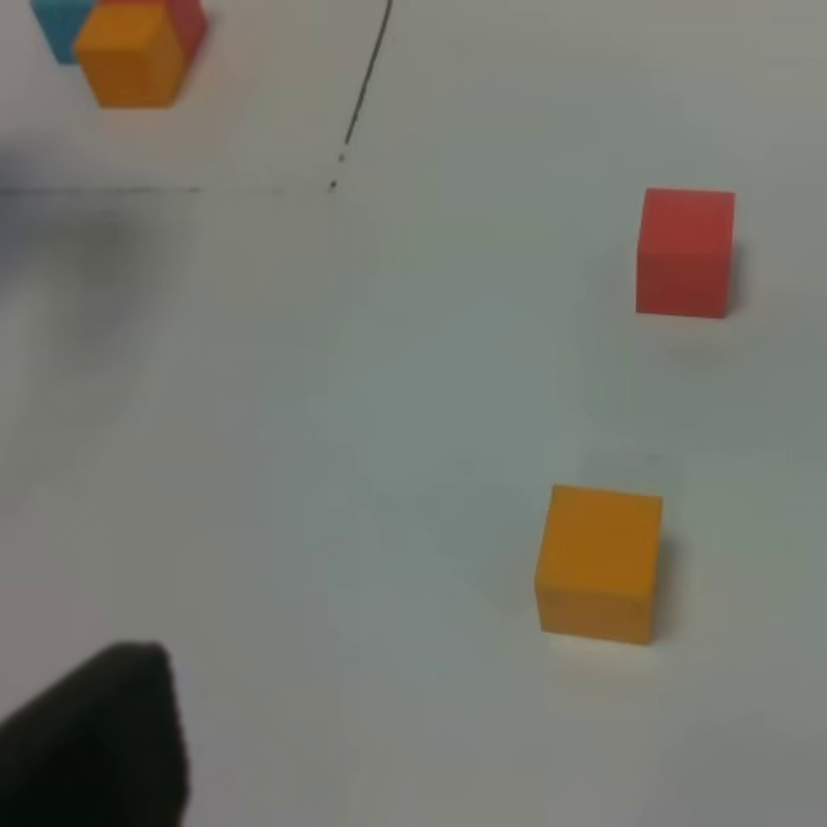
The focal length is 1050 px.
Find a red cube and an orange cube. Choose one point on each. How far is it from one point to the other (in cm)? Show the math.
Red cube: at (686, 254), depth ≈ 44.5 cm
Orange cube: at (598, 562), depth ≈ 35.6 cm
Gap in the image plane ≈ 12.5 cm
Depth gap = 44.5 - 35.6 = 8.9 cm
Straight-line distance = √(gap in the image plane² + depth gap²) = √(12.5² + 8.9²) = 15.3 cm
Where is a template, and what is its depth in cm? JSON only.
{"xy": [126, 42], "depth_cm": 54.0}
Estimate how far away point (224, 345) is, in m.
0.464
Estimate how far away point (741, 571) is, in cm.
39.5
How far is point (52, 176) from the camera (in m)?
0.532
